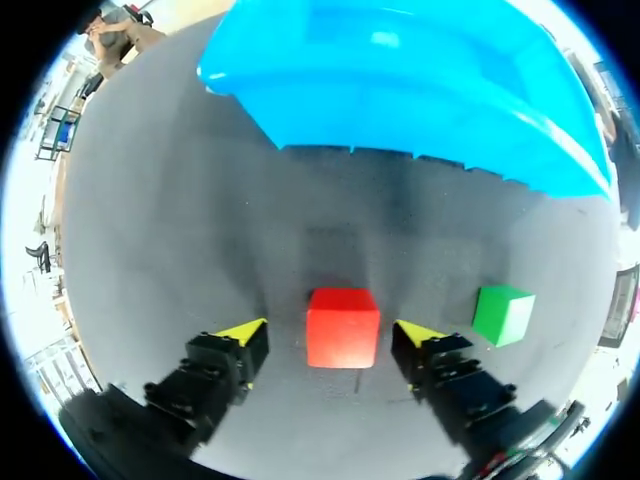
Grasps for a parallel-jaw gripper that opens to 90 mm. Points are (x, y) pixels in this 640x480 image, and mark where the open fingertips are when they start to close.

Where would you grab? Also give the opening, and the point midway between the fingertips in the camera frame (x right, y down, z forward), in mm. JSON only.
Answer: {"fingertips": [[290, 319], [391, 320]], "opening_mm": 52, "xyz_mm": [6, 39, 101]}

